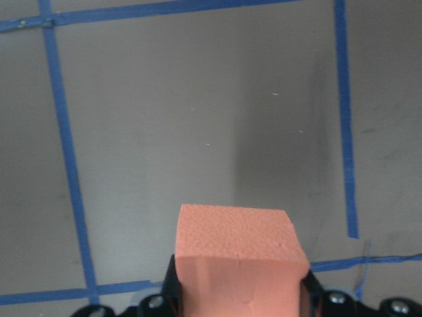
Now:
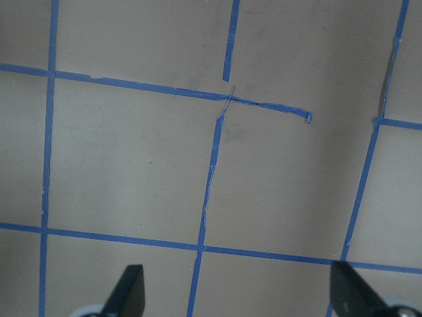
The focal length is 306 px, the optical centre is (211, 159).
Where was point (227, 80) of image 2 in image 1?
[355, 237]
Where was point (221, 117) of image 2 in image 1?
[360, 292]
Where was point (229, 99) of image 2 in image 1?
[365, 262]
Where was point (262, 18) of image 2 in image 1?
[390, 135]
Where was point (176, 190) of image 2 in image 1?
out of view
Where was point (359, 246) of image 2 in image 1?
out of view
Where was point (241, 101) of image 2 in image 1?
[384, 260]
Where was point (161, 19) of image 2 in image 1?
[237, 177]
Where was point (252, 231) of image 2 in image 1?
out of view
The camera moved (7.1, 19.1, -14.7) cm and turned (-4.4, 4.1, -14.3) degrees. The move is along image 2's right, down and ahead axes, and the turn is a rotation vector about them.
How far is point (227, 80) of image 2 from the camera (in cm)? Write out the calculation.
Match in image 1: (355, 237)
Lens distortion: small
Without the rotation = (355, 237) rotated by (4.4, -4.1, 14.3) degrees = (307, 240)
Parallax in y = 240 - 80 = 160 px
Pixels from centre = 240 - 159 = 81 px
Depth = (focal length * move down - pixels from centre * move ahead) / parallax = (306 * 19.1 - 81 * (-14.7)) / 160 = (5844.6 - (-1190.7)) / 160 = 7035.3 / 160 = 44.0 cm
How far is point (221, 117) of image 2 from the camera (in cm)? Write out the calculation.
Match in image 1: (360, 292)
Lens distortion: small
Without the rotation = (360, 292) rotated by (4.4, -4.1, 14.3) degrees = (298, 290)
Parallax in y = 290 - 117 = 173 px
Pixels from centre = 290 - 159 = 131 px
Depth = (focal length * move down - pixels from centre * move ahead) / parallax = (306 * 19.1 - 131 * (-14.7)) / 173 = (5844.6 - (-1925.7)) / 173 = 7770.3 / 173 = 44.9 cm
